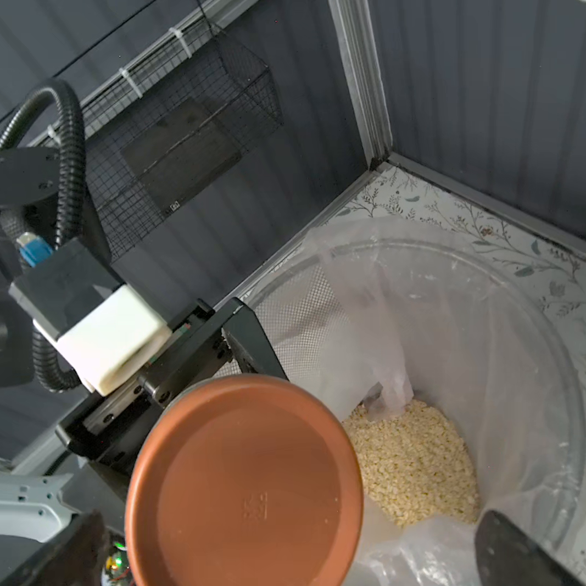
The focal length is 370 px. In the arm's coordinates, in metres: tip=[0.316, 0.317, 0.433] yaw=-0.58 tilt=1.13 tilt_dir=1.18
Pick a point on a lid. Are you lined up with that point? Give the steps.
Lid: at (243, 518)
Going straight down, the gripper lands at: (339, 551)
Error right in the image ≈ -0.025 m
Error up in the image ≈ 0.007 m
Image right, in the arm's axes = (cos(yaw), sin(yaw)) = (cos(-0.58), sin(-0.58)) = (0.836, -0.548)
Image up, in the arm's axes = (-sin(yaw), cos(yaw)) = (0.548, 0.836)
Move = error right * image right + error up * image up = -0.025 * (0.836, -0.548) + 0.007 * (0.548, 0.836) = (-0.017, 0.020) m
Goal = tip + move = (0.316, 0.317) + (-0.017, 0.020) = (0.299, 0.337) m
Distance to move = sqrt((-0.017)^2 + 0.020^2) = 0.026 m
Lined up (within 0.02 m)? 0.026 >= 0.02, so no
